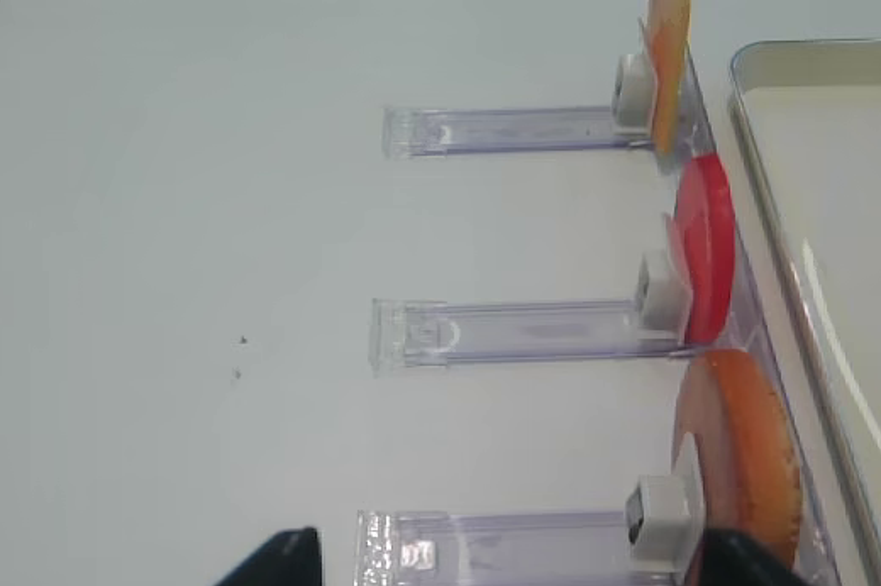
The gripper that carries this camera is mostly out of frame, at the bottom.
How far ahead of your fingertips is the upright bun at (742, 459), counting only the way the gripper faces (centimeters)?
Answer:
12.2
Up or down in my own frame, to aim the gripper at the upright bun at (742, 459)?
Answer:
down
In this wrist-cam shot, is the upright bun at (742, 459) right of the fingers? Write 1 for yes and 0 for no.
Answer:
1
